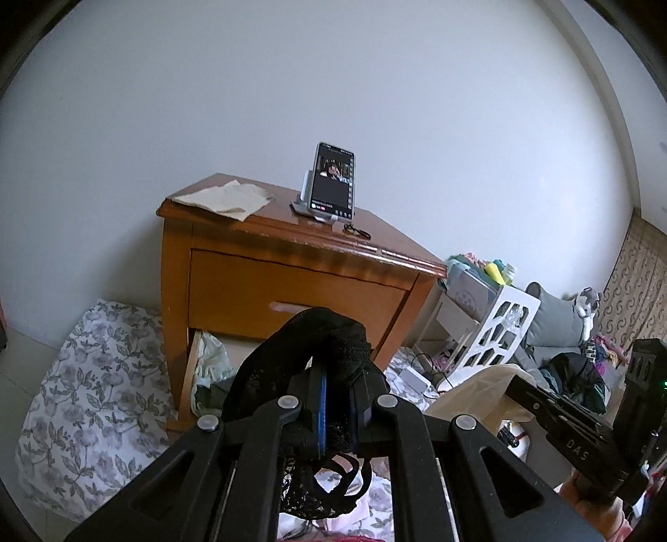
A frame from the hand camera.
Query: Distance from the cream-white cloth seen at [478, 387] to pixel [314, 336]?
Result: 15.8 cm
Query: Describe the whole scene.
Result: A brown wooden nightstand stands against a plain pale wall, with a phone on a stand and a folded pale cloth on top and a lower drawer pulled open. Floral fabric is spread around it, and a cluttered area with a white plastic rack, grey cushions and a patterned curtain is on the right. In the foreground, a black gripper holds a black lacy piece of fabric.
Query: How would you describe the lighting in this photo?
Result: Soft and fairly even indoor light
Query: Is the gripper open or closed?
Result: The gripper is closed on a piece of black lacy fabric.
